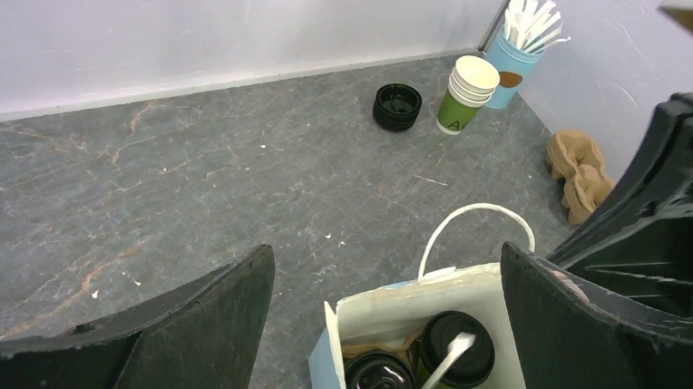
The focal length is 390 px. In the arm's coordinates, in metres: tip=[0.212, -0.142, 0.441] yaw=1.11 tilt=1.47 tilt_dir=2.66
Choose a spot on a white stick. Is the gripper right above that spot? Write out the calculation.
White stick: pixel (451, 358)
Spot straight below the gripper: (327, 352)
Gap right in the image ≈ 0.141 m
Gap up in the image ≈ 0.023 m
Image right, in the arm's axes = (cos(yaw), sin(yaw)) = (cos(1.11), sin(1.11)) = (0.445, 0.896)
Image up, in the arm's axes = (-sin(yaw), cos(yaw)) = (-0.896, 0.445)
Move = gap right * image right + gap up * image up = 0.141 * (0.445, 0.896) + 0.023 * (-0.896, 0.445) = (0.042, 0.137) m
New position = tip + move = (0.212, -0.142) + (0.042, 0.137) = (0.254, -0.005) m
Distance to move = sqrt(0.042^2 + 0.137^2) = 0.143 m
Lined up (within 0.02 m)? 0.143 >= 0.02, so no
